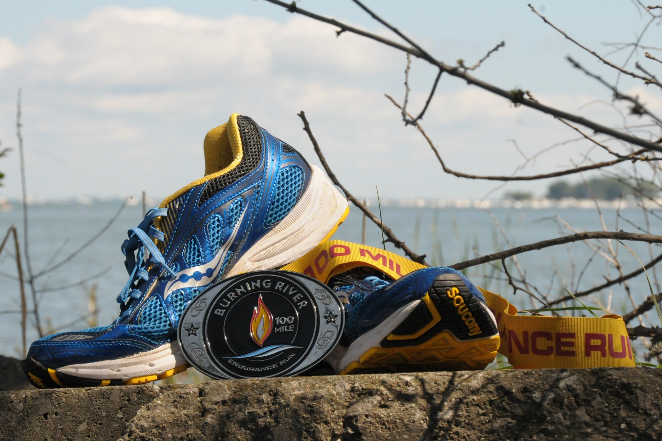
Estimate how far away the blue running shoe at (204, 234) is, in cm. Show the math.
Opposite edges: (258, 123), (39, 387)
True size across the line of sight ≈ 22.1 cm
Apparent size = √((258 - 39)² + (387 - 123)²) = 343 px
Focal length ≈ 1820 px
Depth = focal length · true size / apparent size = 1820 · 22.1 / 343 = 117.3 cm
